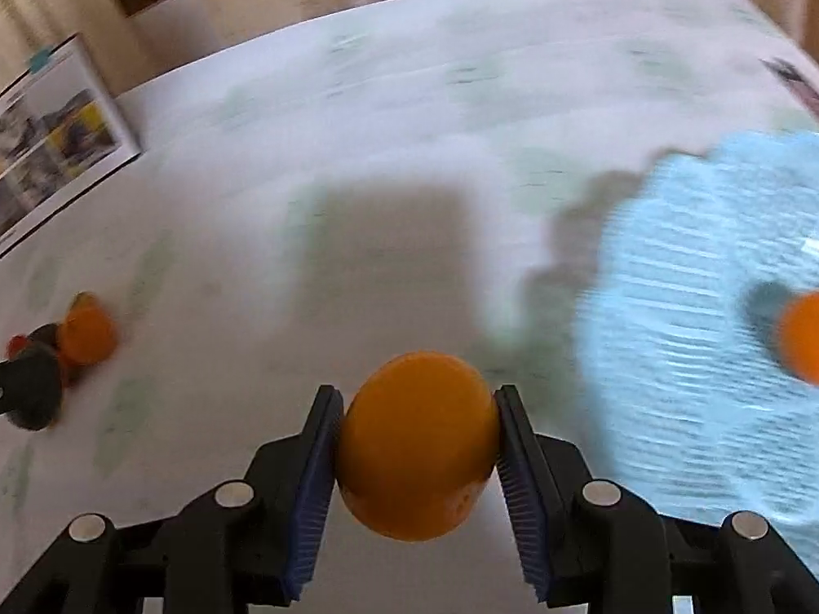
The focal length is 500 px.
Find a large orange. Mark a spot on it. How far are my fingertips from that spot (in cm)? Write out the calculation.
Where the fingertips would meet: at (417, 413), depth ≈ 12.9 cm
Large orange: at (420, 430), depth ≈ 10.0 cm
Forward = object depth − fingertip depth = 10.0 − 12.9 = -2.9 cm
Right of the fingertips ≈ 0.0 cm
Down from the fingertips ≈ -0.5 cm
Distance = √(forward² + right² + down²) = √((-2.9)² + 0.0² + (-0.5)²) = 2.9 cm
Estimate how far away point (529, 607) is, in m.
0.152
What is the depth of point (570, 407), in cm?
19.4
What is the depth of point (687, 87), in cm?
28.4
